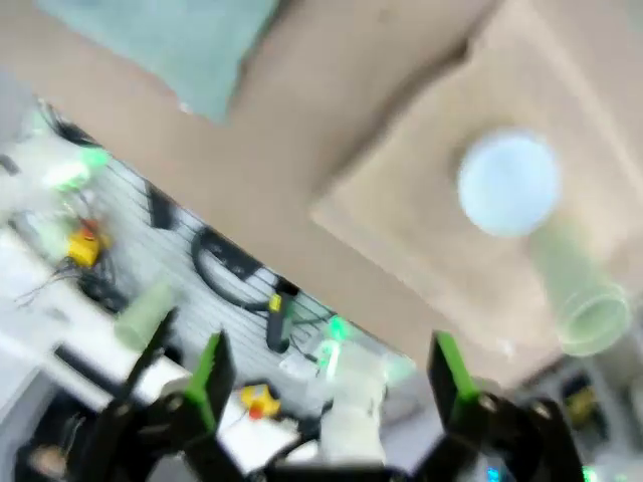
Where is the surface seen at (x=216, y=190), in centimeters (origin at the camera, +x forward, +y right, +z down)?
(46.4, -14.5, -7.8)

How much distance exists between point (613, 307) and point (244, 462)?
3.862 ft

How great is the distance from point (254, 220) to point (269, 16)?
0.26 meters

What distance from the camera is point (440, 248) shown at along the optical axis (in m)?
0.44

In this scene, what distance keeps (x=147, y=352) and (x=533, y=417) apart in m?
0.67

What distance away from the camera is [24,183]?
0.47 m

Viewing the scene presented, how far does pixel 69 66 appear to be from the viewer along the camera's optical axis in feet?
1.30

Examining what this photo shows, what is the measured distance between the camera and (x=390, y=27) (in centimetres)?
32.7

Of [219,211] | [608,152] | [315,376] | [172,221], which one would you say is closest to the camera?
[608,152]

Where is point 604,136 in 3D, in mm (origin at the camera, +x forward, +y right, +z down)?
(316, 317, -129)

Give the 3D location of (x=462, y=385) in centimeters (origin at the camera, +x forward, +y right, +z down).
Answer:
(10.3, 4.2, 4.2)

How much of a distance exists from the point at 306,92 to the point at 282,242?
0.20 metres

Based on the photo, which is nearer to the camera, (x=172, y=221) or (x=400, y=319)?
(x=400, y=319)

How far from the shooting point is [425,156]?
0.38m

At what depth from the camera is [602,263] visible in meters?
0.41

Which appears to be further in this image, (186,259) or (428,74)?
(186,259)

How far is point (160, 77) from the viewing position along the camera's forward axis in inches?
15.51

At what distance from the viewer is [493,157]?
1.070ft

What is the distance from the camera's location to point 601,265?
41.3 cm

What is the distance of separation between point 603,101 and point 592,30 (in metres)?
0.09

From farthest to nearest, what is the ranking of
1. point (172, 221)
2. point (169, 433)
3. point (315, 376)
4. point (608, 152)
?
point (315, 376)
point (172, 221)
point (608, 152)
point (169, 433)

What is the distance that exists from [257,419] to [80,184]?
2.314 feet

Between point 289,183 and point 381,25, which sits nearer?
point 381,25
